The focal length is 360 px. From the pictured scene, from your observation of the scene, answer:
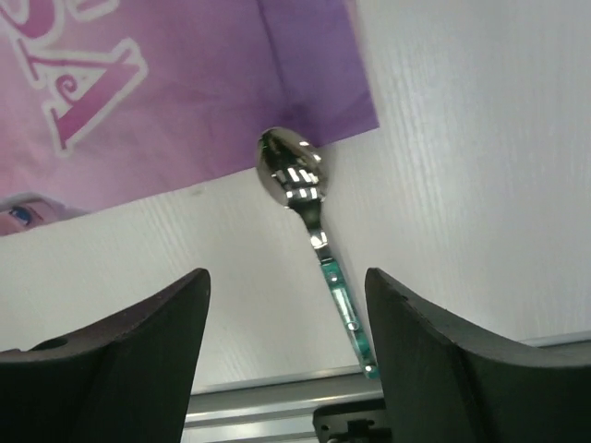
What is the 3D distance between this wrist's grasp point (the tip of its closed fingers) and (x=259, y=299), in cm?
13.6

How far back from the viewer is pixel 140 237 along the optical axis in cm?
26.4

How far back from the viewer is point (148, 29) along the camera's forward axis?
206 millimetres

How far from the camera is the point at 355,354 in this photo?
0.293 m

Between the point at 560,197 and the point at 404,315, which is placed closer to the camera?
the point at 404,315

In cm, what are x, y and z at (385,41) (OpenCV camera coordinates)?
(5.0, -10.2, 20.0)

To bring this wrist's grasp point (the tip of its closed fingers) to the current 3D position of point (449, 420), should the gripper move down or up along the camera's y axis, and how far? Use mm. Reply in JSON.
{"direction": "down", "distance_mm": 19}

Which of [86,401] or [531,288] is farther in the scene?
[531,288]

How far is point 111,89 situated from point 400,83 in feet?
0.575

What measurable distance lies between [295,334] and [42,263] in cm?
20.7

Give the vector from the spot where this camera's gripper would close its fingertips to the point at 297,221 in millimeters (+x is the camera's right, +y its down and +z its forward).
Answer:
(5, -22, 100)

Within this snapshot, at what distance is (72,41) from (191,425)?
13.10 inches

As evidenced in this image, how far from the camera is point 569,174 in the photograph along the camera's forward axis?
0.729 ft

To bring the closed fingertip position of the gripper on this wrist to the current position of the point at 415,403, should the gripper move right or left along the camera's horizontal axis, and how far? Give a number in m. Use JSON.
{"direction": "right", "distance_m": 0.034}

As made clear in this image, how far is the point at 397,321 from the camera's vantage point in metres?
0.106

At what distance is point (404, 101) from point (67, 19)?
201mm

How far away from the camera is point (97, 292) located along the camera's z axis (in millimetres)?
289

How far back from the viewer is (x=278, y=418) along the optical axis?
1.086ft

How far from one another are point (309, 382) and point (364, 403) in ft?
0.163

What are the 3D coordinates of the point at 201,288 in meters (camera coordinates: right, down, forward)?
(-0.035, 0.024, 0.134)

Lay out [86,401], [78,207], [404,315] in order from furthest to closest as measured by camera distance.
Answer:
[78,207] > [404,315] > [86,401]

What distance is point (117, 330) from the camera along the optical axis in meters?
0.082

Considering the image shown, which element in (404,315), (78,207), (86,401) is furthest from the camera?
(78,207)

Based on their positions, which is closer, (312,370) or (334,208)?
(334,208)

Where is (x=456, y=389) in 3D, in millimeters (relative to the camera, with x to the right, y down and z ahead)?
(31, 31, 68)

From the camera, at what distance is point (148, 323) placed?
88 mm

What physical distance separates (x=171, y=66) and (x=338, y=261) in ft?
0.542
